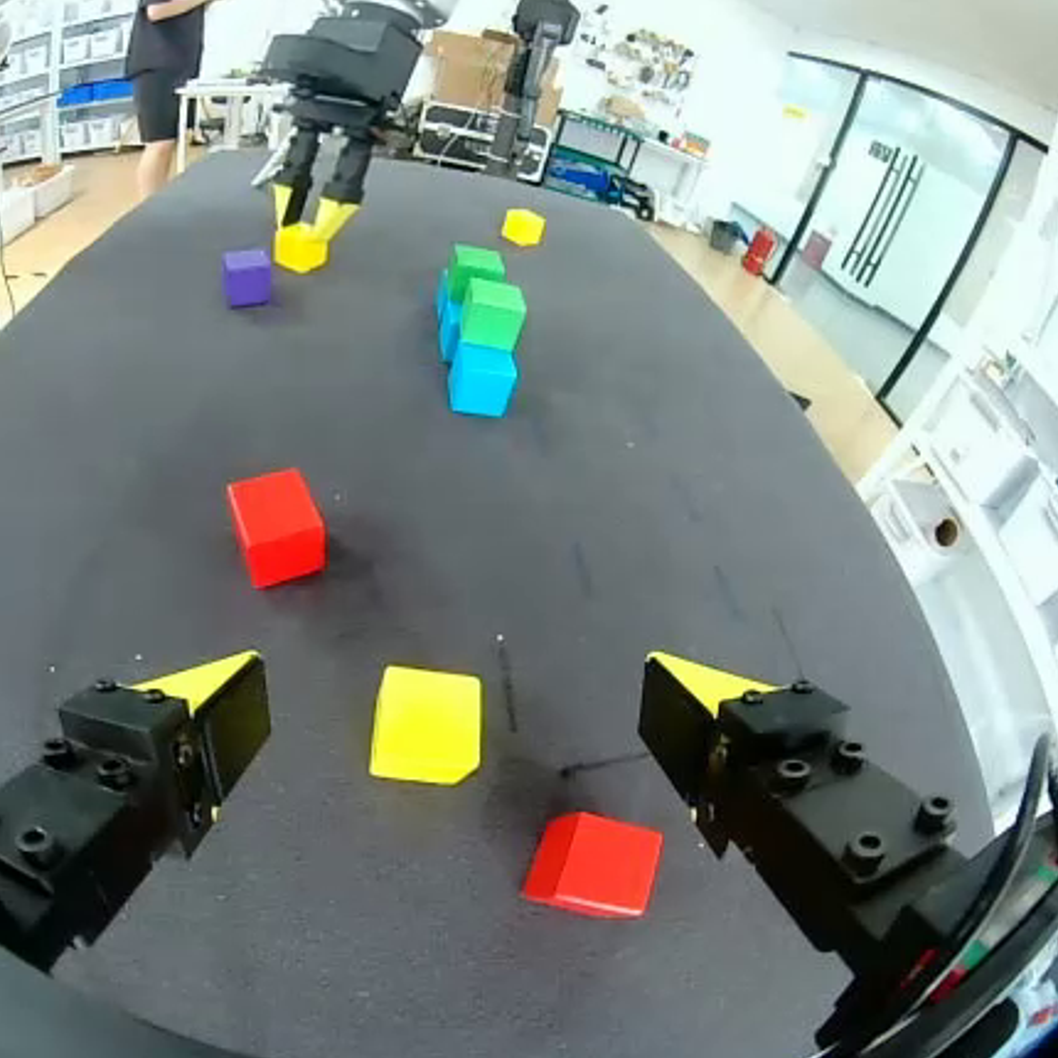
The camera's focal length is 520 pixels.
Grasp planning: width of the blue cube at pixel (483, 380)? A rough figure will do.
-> 0.03 m
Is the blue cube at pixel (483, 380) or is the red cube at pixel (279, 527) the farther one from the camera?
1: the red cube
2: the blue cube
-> 2
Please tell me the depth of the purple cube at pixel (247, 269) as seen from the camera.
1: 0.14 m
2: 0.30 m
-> 2
